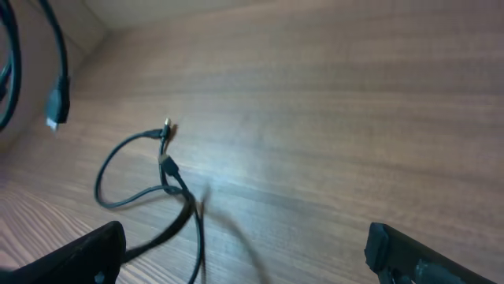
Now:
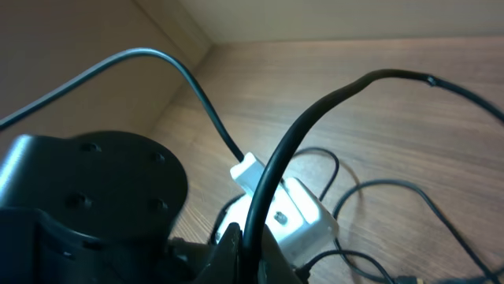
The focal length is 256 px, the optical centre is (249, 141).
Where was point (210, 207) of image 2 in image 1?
[99, 212]
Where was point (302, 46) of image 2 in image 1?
[210, 16]
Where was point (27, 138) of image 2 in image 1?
moved
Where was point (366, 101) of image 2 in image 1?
[286, 54]
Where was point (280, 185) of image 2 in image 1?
moved
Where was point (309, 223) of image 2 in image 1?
moved
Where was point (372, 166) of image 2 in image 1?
[302, 117]
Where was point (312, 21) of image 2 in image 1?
out of view
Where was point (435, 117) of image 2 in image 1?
[361, 55]
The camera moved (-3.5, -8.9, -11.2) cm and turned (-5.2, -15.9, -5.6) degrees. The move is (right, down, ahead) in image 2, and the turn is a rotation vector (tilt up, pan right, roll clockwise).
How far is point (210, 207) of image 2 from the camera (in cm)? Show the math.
Same point in image 1: (99, 212)
Lens distortion: small
With the camera's turn undone = (99, 212) rotated by (5.2, 15.9, 5.6) degrees = (180, 171)
Shift in y = 171 - 207 = -36 px
Pixels from centre = 171 - 141 = 30 px
Depth = (focal length * move down - pixels from centre * move ahead) / shift = (256 * (-8.9) - 30 * (-11.2)) / (-36) = (-2278.4 - (-336)) / (-36) = -1942.4 / (-36) = 54.0 cm
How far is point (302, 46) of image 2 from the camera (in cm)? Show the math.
Same point in image 1: (210, 16)
Lens distortion: small
With the camera's turn undone = (210, 16) rotated by (5.2, 15.9, 5.6) degrees = (296, -15)
Shift in y = -15 - 46 = -61 px
Pixels from centre = -15 - 141 = -156 px
Depth = (focal length * move down - pixels from centre * move ahead) / shift = (256 * (-8.9) - (-156) * (-11.2)) / (-61) = (-2278.4 - 1747.2) / (-61) = -4025.6 / (-61) = 66.0 cm
